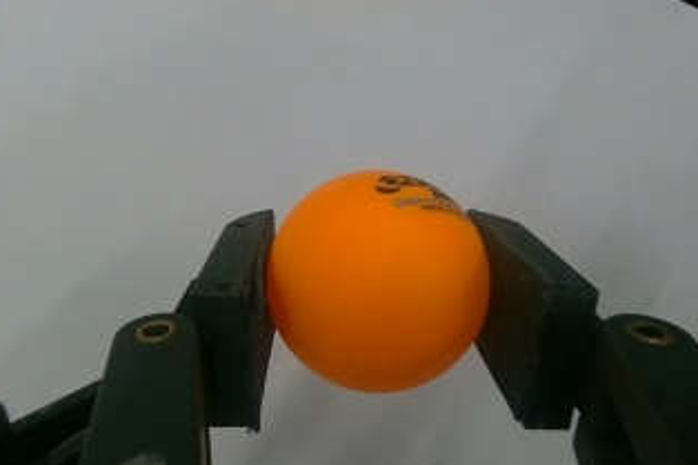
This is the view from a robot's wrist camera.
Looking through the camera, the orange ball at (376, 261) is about 0.078 m away.
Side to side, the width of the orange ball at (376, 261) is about 0.039 m.
